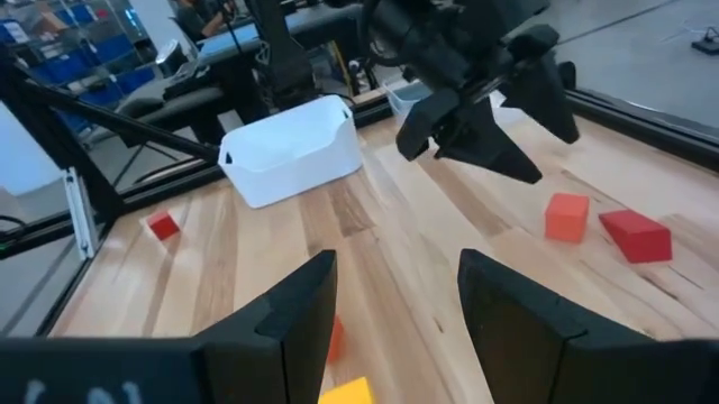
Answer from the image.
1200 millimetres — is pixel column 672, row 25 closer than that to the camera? no
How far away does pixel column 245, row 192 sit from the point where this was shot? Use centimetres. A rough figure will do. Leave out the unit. 51
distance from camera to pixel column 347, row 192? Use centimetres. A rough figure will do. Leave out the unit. 50
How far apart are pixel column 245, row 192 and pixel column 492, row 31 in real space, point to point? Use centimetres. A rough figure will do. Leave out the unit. 38
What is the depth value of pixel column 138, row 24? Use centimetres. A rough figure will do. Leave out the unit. 438
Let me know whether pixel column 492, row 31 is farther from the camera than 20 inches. no
